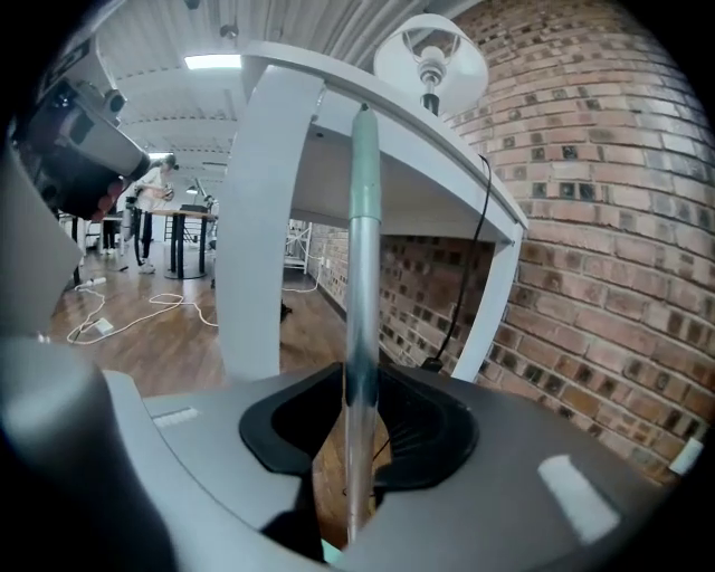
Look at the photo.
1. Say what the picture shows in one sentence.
A gripper with dark pads is around an upright silver and green pole in front of a white table beside a brick wall.
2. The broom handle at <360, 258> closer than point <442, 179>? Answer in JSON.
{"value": true}
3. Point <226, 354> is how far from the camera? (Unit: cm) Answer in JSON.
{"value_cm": 11.6}
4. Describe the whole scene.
A wide-angle gripper camera looks past a metal pole with a pale green end toward a white table with a lamp on it. A brick wall runs along the right side. In the background on the left, a person stands near another table, and white cables lie on the floor.
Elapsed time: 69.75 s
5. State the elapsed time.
The elapsed time is 69.75 s.
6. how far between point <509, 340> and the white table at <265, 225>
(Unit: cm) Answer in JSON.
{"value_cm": 59.5}
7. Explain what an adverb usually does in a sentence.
An adverb usually modifies a verb, an adjective or another adverb.
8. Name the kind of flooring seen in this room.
Brown wood-look flooring
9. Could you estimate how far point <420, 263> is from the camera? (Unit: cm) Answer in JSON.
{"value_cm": 69.6}
